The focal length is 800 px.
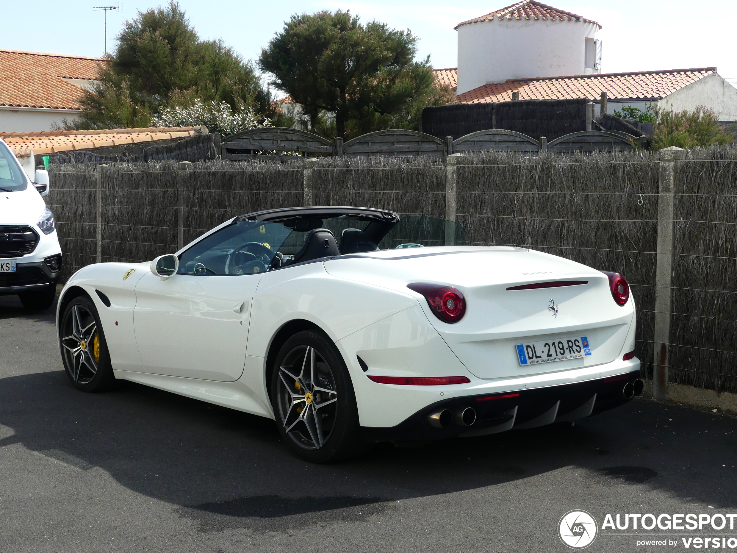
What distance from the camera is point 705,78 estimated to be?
4277 centimetres

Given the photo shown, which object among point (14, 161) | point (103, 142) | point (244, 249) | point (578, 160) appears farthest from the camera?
point (103, 142)

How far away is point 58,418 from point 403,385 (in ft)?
9.05

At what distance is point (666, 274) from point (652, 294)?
0.70ft

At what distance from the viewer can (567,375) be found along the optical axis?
13.7 ft

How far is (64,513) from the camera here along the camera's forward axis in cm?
379

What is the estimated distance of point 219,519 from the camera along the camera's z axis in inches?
146

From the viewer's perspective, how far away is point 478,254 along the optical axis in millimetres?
4678

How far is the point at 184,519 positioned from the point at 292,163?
18.7 feet

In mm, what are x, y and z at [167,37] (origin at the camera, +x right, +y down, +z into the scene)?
(-8536, -10135, 34109)

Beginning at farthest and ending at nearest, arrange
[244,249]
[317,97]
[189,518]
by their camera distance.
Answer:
[317,97] > [244,249] > [189,518]

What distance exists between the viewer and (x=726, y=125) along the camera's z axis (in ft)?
86.7

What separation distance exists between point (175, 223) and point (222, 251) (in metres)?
5.46

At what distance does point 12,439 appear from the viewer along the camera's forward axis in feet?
16.3

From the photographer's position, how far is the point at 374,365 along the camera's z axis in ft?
13.3

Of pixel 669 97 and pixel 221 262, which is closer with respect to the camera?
pixel 221 262

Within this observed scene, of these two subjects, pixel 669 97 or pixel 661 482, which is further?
pixel 669 97

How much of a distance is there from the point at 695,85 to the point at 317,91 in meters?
21.7

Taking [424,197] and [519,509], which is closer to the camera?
[519,509]

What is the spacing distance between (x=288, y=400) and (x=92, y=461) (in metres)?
1.17

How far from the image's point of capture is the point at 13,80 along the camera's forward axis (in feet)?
137

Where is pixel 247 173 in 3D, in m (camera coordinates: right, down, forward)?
(-1.42, -1.20, 9.35)

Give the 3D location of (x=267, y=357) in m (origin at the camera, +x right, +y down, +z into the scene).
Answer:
(-0.58, 0.47, 4.63)
